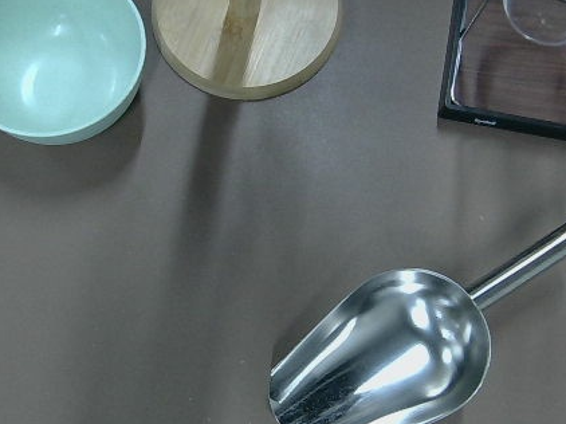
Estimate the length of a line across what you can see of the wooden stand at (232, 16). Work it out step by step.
Actual size: about 14.5 cm
Edges: (153, 16), (340, 16)
Size in pixels = 340 - 153 = 187 px
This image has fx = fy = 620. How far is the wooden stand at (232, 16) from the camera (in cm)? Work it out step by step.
Distance = focal length * actual size / size in pixels = 620 * 14.5 / 187 = 48.1 cm
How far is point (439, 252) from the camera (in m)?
0.449
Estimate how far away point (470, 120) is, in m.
0.467
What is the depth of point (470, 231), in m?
0.452
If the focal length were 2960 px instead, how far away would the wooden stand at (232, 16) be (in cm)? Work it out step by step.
Distance = focal length * actual size / size in pixels = 2960 * 14.5 / 187 = 229.5 cm
